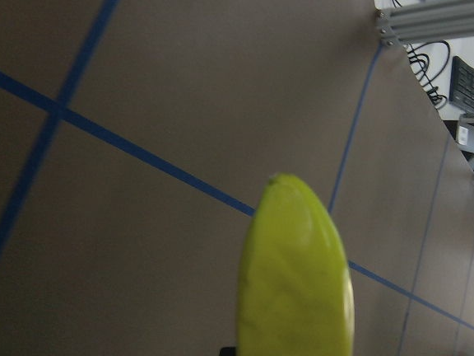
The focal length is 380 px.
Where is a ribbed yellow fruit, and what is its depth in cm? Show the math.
Position in the image: (295, 290)
Edge pixels: (240, 264), (347, 264)
Size in pixels = 347 - 240 = 107 px
Physical size: about 3.4 cm
Depth = focal length * physical size / size in pixels = 380 * 3.4 / 107 = 12.1 cm
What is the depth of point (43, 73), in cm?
29.4
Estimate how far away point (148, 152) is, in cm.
36.3
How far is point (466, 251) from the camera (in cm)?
110.0
